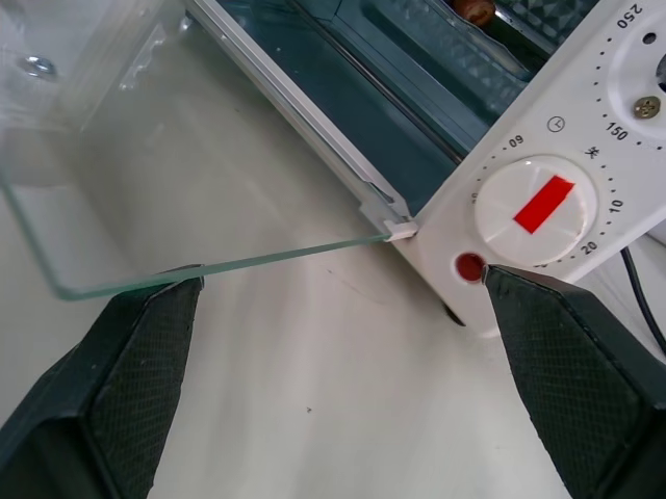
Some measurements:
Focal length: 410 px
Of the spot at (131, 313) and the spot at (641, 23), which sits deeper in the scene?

the spot at (641, 23)

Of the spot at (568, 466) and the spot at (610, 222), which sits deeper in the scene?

the spot at (610, 222)

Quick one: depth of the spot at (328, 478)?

0.153 meters

